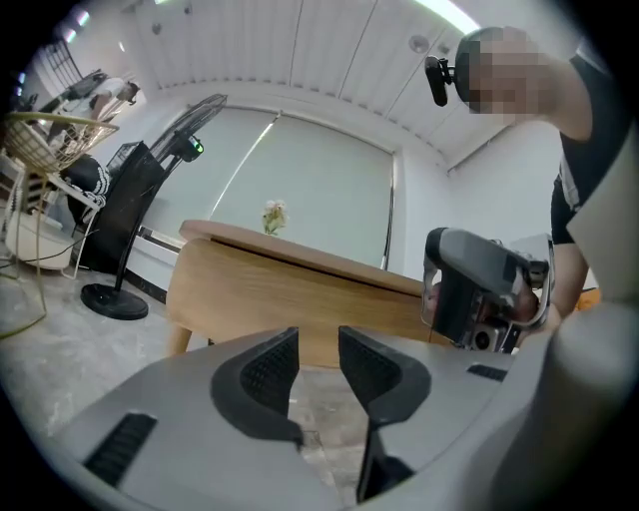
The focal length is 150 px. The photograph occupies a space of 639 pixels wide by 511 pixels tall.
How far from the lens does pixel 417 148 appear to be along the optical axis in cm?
169.7

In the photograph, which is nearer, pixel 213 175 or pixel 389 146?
pixel 213 175

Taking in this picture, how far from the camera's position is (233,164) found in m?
1.29

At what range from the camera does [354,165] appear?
1.62 metres

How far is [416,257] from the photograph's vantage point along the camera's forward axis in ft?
4.32

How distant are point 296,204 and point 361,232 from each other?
0.70 metres

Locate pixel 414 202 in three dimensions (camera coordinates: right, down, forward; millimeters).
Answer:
(1060, -610, 1463)

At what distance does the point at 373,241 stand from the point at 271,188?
1.14m

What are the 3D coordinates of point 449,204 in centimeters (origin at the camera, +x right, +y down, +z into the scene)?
(184.8, -74.9, 168.4)

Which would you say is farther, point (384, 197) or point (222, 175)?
point (384, 197)

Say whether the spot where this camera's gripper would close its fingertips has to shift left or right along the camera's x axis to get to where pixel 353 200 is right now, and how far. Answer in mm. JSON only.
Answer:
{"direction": "right", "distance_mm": 355}

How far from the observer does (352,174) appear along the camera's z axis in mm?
1586

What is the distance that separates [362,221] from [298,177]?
80.2cm

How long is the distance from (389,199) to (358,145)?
0.87 meters

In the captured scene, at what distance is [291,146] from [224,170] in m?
0.78

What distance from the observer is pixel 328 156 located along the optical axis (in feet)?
5.12

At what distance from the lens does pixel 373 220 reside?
1.53 m

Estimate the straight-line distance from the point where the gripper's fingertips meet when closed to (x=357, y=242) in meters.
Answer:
1.39

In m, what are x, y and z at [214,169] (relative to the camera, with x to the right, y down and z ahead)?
(-1.079, -0.899, 1.230)

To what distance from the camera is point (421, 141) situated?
1.71 meters

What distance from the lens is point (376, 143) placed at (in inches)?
68.85

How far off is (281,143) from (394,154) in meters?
1.57

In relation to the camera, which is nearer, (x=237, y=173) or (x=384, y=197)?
(x=237, y=173)

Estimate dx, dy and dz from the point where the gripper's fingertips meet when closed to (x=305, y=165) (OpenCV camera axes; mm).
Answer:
(-164, -1035, 1354)
